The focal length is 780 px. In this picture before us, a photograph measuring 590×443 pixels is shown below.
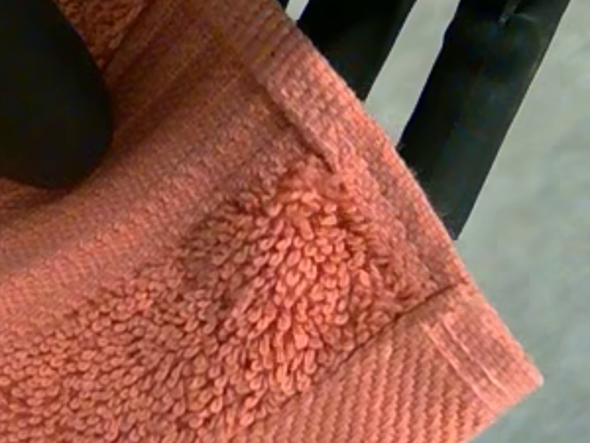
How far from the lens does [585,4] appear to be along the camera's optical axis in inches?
20.96

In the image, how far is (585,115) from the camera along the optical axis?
558mm

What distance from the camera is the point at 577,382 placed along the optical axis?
0.631 m

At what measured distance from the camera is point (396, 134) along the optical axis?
0.588 m

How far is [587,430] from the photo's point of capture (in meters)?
0.644

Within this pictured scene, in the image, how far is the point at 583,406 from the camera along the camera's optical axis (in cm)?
63.7

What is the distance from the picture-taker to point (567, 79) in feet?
1.810

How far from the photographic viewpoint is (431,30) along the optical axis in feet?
1.827

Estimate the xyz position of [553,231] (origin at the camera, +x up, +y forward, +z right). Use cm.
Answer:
(-0.7, 59.1, 18.3)

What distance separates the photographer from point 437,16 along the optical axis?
21.76 inches
